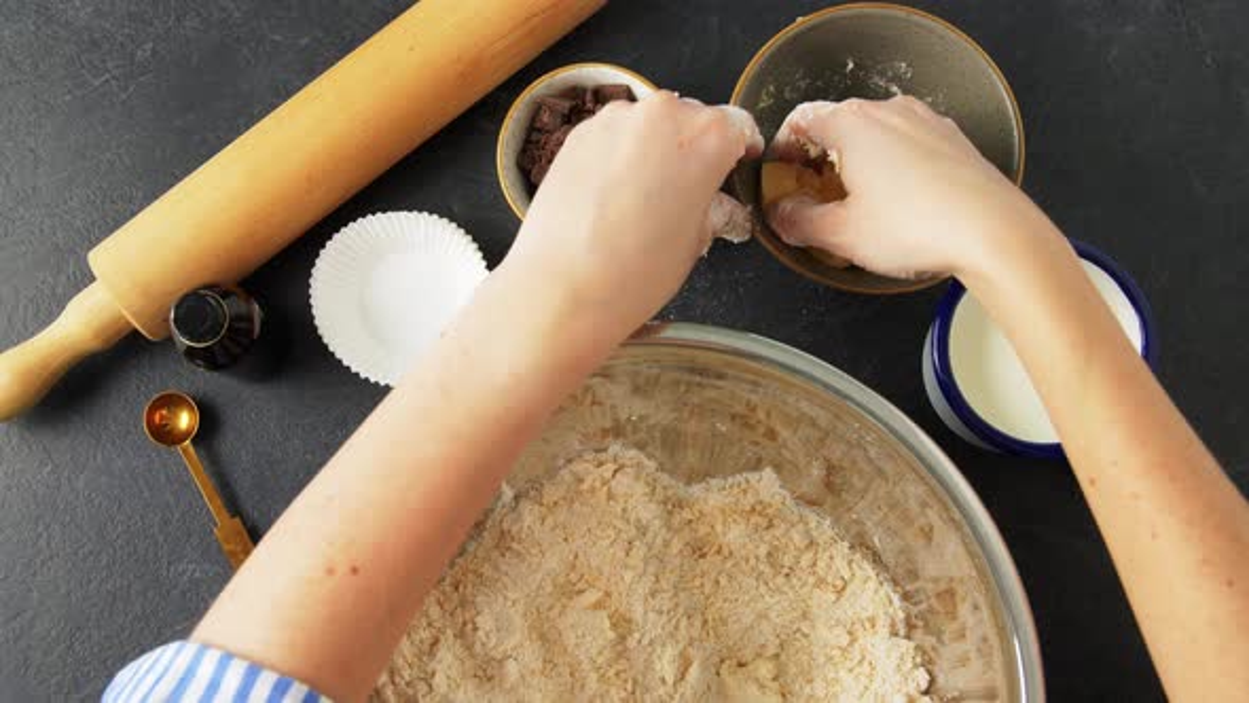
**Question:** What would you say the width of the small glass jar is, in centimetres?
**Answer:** 3.7 centimetres

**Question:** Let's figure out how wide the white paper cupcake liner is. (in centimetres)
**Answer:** 7.4 centimetres

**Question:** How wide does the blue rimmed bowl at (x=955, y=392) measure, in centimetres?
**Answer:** 9.3 centimetres

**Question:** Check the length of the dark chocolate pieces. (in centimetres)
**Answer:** 5.5 centimetres

